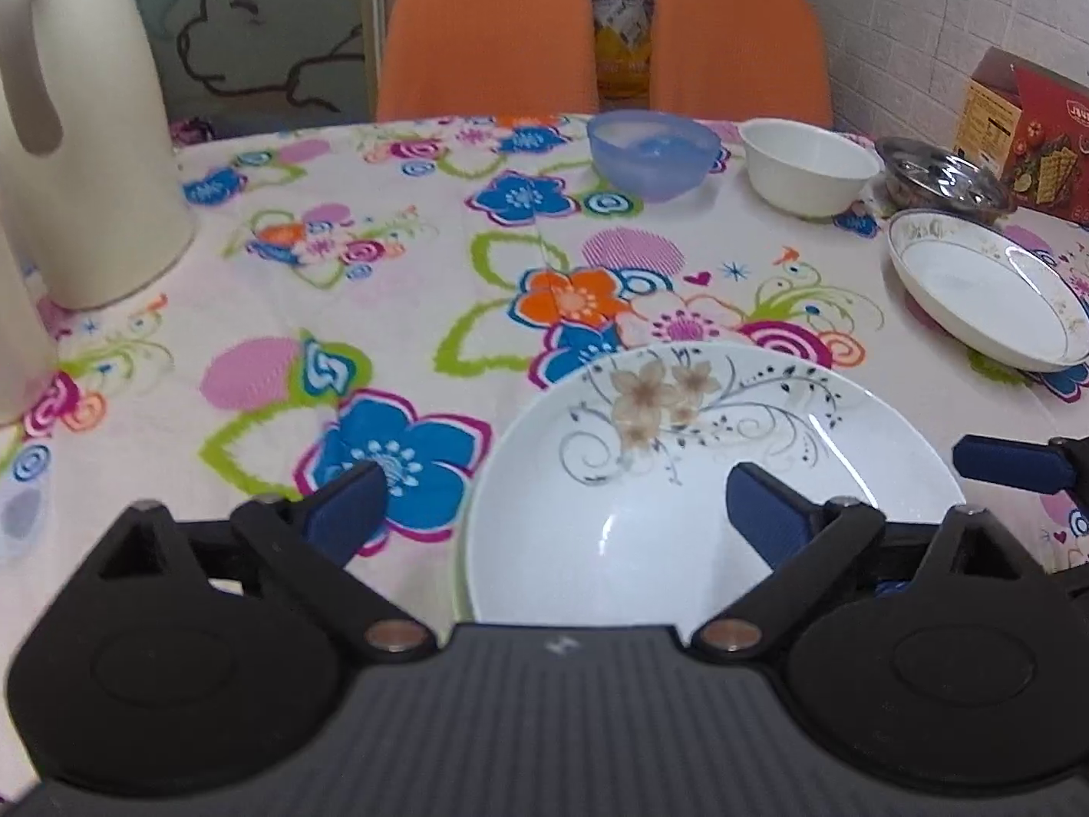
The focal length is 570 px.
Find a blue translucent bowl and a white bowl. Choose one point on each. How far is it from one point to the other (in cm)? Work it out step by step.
Blue translucent bowl: pixel (648, 167), depth ≈ 37.2 cm
White bowl: pixel (802, 187), depth ≈ 37.3 cm
Gap across the image ≈ 11.2 cm
Depth gap = 37.3 − 37.2 = 0.1 cm
Straight-line distance = √(gap across the image² + depth gap²) = √(11.2² + 0.1²) = 11.2 cm
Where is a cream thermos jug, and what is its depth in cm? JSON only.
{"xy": [94, 201], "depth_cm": 25.0}
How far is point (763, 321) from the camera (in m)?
0.30
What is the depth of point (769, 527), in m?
0.12
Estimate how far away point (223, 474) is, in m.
0.20
